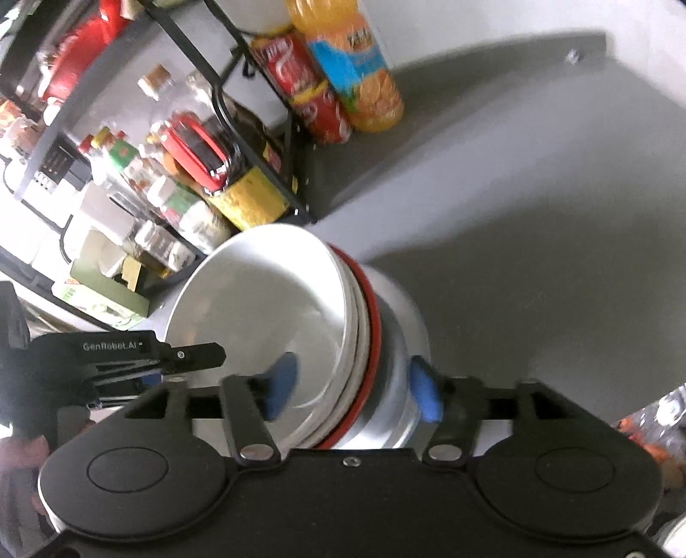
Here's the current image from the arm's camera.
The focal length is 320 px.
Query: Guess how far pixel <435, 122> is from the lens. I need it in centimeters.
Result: 38.1 centimeters
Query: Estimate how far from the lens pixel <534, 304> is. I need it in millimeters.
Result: 241 millimeters
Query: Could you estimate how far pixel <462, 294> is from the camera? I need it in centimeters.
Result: 27.1 centimeters
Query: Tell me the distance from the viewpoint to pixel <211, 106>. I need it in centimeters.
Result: 27.4 centimeters
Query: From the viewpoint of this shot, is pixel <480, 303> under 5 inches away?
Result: No
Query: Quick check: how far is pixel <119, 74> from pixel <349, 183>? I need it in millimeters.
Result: 413 millimeters
